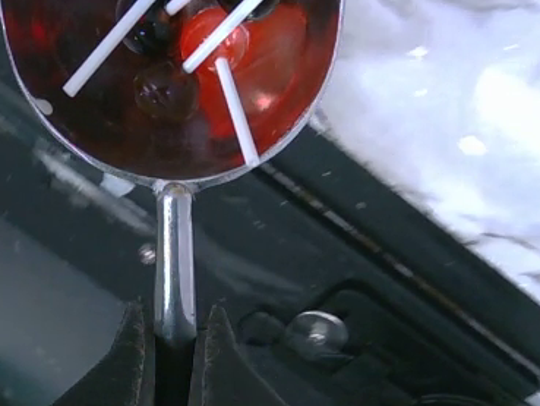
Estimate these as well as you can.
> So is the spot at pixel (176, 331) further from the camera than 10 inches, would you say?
No
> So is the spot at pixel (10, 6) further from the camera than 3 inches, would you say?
Yes
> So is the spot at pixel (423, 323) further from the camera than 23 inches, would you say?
No
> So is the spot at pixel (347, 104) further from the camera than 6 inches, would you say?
Yes
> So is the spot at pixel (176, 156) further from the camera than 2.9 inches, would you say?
Yes
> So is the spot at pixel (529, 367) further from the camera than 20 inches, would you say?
No
